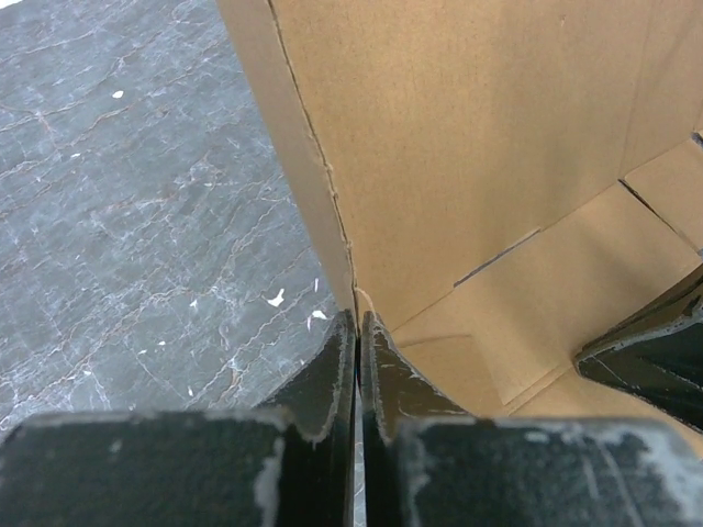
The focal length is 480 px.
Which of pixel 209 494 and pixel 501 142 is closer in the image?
pixel 209 494

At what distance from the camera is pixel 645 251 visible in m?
0.248

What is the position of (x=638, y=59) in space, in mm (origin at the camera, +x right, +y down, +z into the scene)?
(132, -94, 212)

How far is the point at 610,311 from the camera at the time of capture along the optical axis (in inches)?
9.30

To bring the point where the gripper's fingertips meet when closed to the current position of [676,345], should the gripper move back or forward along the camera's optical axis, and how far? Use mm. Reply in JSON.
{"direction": "forward", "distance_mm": 20}

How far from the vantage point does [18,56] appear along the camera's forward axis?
366 mm

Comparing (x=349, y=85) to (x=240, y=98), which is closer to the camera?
(x=349, y=85)

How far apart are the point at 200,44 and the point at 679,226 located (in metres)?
0.339

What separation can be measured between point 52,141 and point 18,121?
3.7 cm

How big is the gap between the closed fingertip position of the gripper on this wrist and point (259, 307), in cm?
12.0

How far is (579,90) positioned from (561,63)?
2.2 cm

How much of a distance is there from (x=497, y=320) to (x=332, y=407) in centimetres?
17.7

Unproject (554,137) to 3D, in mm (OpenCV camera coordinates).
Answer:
(94, -58, 216)

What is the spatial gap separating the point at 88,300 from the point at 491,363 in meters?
0.222

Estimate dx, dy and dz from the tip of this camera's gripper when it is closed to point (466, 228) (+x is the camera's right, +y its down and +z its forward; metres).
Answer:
(0.052, -0.035, 0.075)

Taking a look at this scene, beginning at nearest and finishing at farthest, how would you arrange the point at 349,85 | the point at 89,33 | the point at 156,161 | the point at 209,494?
the point at 209,494, the point at 349,85, the point at 156,161, the point at 89,33

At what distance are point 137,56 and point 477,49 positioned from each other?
28.6cm

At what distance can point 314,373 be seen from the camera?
9.8cm

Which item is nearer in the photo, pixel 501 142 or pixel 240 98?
pixel 501 142

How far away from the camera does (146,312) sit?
26.3 centimetres

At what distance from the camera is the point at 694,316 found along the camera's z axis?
14.8cm

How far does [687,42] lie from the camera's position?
0.722 ft

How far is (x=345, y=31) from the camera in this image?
139 millimetres

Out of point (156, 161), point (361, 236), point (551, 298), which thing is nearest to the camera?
point (361, 236)

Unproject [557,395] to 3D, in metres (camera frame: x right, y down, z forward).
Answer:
(0.098, 0.063, 0.221)

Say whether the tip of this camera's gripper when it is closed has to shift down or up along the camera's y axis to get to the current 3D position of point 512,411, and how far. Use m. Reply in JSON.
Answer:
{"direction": "down", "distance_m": 0.050}

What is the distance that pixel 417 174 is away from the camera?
18.7cm
